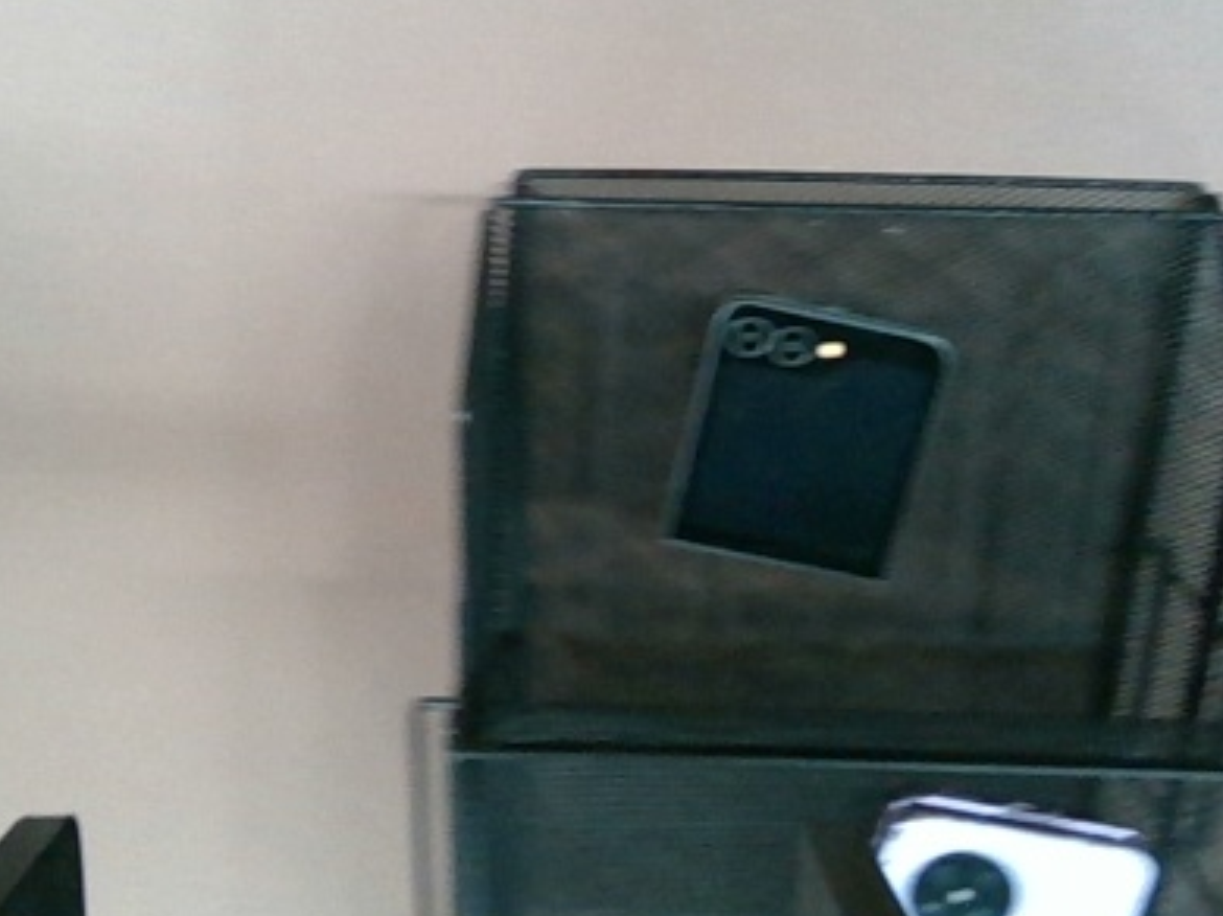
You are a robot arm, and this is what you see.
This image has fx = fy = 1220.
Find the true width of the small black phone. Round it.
7 cm.

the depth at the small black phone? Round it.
37 cm.

